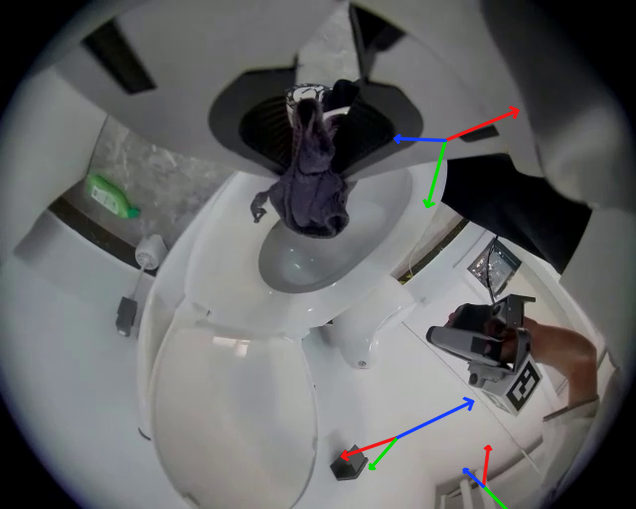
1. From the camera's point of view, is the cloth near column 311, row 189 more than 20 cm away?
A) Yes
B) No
B
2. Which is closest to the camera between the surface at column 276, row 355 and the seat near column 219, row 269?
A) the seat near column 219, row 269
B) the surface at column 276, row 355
A
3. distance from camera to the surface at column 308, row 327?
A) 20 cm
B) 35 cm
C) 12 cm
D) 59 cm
B
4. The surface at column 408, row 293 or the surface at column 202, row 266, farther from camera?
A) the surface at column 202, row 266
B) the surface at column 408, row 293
B
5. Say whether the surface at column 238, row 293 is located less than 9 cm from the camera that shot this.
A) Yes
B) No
B
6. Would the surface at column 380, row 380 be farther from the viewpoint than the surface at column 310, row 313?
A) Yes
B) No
A
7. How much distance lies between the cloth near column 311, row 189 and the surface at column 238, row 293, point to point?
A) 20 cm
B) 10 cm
A
